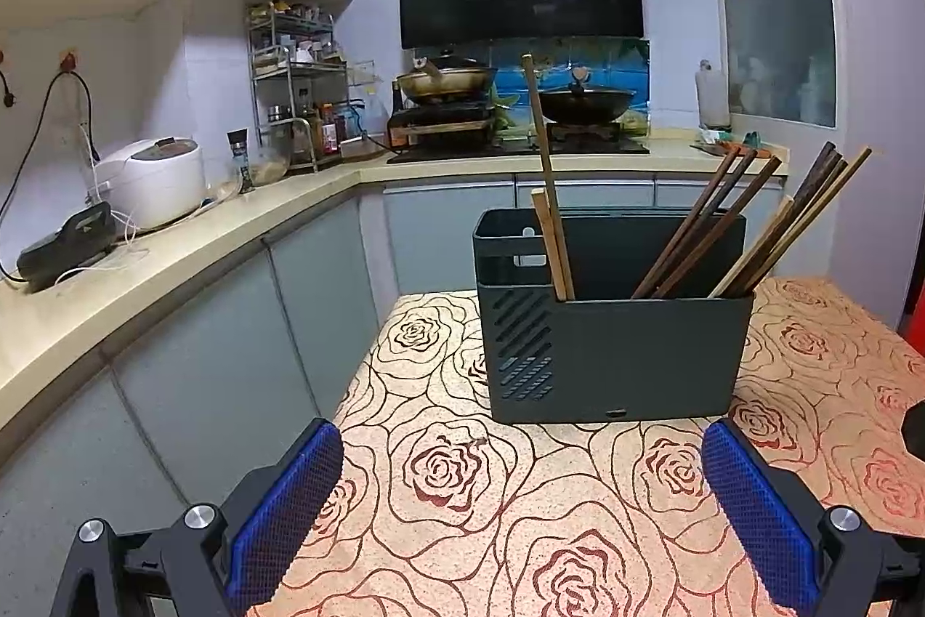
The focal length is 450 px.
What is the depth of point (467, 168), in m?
1.138
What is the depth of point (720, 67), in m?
1.417
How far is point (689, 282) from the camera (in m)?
0.346
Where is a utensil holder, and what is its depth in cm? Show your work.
Location: (598, 357)
Endpoints: (612, 208), (614, 420)
Apparent size = sqrt((614 - 612)^2 + (420 - 208)^2) = 212 px
Real size ≈ 17.4 cm
Distance = focal length * real size / apparent size = 450 * 17.4 / 212 = 36.9 cm
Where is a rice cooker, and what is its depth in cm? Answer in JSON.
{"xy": [154, 180], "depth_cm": 72.1}
